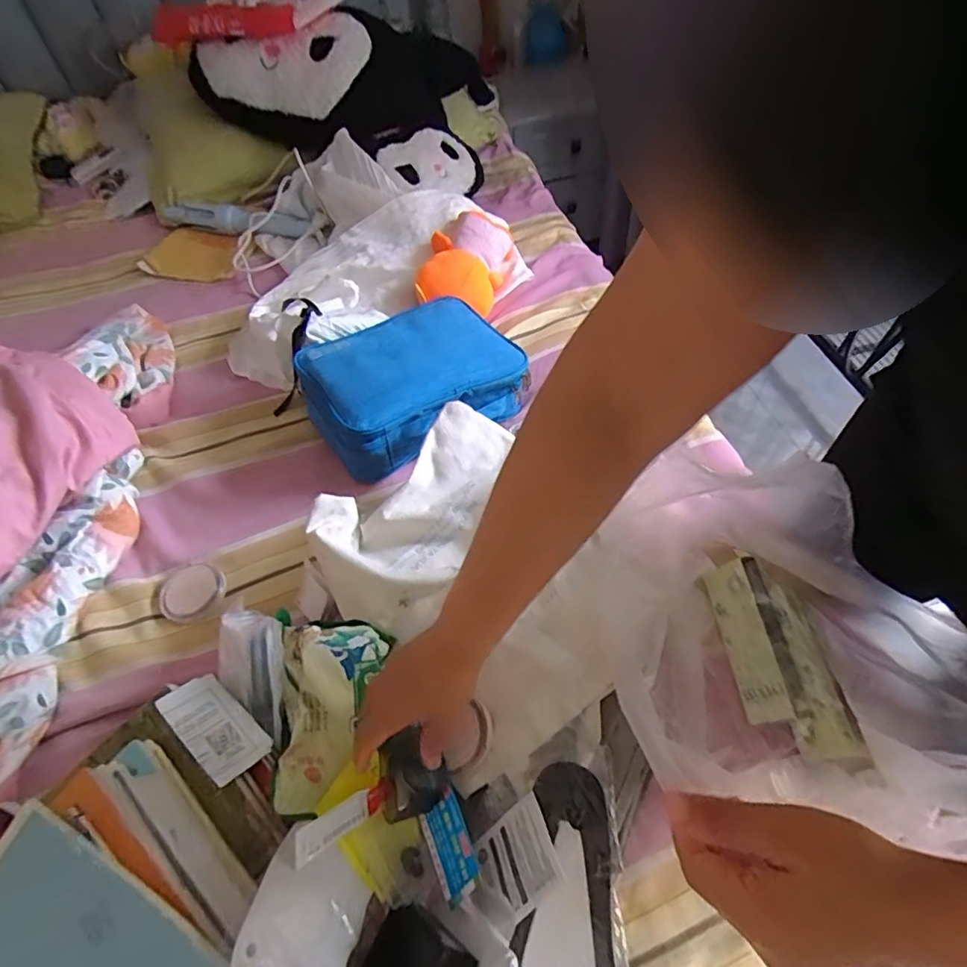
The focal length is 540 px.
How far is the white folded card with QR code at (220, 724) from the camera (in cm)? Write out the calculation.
Edges: (180, 686), (248, 770)
Physical size ≈ 9.5 cm
Size in the image = sqrt((248 - 180)^2 + (770 - 686)^2) = 108 px
Depth = focal length * physical size / size in the image = 540 * 9.5 / 108 = 47.5 cm
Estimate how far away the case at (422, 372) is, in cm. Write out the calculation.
Edges: (319, 433), (512, 341)
Physical size ≈ 29.6 cm
Size in the image = sqrt((512 - 319)^2 + (433 - 341)^2) = 214 px
Depth = focal length * physical size / size in the image = 540 * 29.6 / 214 = 74.7 cm
